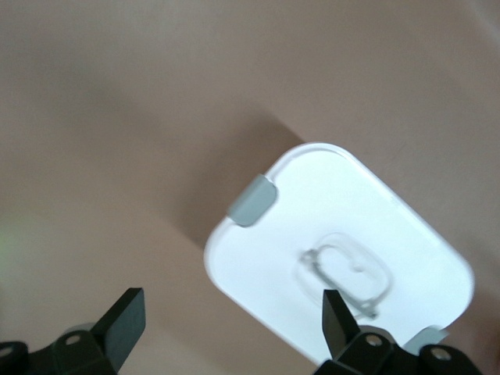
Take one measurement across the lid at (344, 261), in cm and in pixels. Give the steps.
Real span ≈ 24.3 cm
Edges: (278, 334), (401, 199)
Span in the image = √((401 − 278)² + (334 − 199)²) = 183 px
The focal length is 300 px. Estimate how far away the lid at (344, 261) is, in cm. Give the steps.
Depth = focal length × real span / span in the image = 300 × 24.3 / 183 = 39.8 cm
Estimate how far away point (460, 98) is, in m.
0.487
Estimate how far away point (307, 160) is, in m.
0.348
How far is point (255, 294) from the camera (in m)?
0.397
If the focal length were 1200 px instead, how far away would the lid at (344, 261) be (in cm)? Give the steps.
Depth = focal length × real span / span in the image = 1200 × 24.3 / 183 = 159.3 cm
